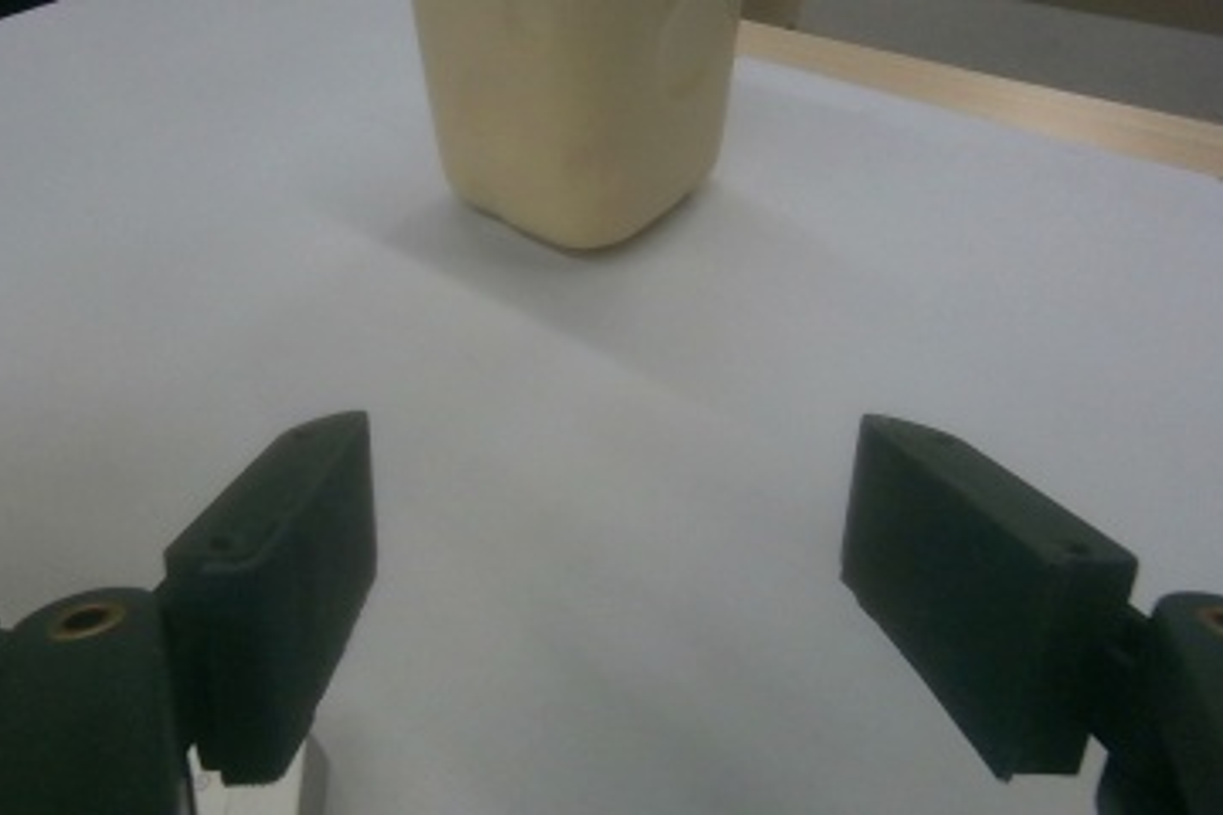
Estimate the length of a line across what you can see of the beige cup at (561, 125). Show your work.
True span: about 9.8 cm
Edge pixels: (436, 125), (721, 125)
Span in pixels = 721 - 436 = 285 px
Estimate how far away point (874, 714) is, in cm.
15.1
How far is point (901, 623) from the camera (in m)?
0.087
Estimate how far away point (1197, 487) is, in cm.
18.5
